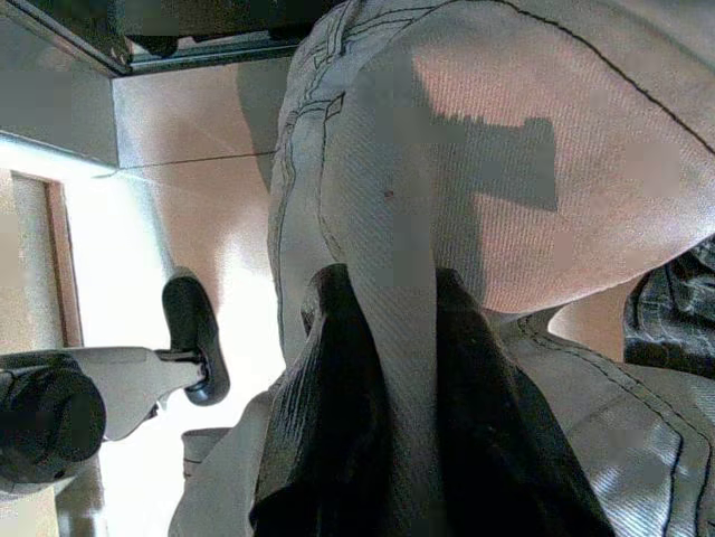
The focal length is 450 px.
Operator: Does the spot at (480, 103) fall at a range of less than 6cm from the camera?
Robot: nope
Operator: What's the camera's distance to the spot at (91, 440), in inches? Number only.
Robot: 13.2
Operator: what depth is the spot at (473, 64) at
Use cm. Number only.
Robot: 10.2
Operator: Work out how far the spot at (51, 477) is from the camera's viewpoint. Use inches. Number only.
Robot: 12.1
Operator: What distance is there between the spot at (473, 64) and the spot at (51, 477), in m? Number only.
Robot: 0.366
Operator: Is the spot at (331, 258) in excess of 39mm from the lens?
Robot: yep
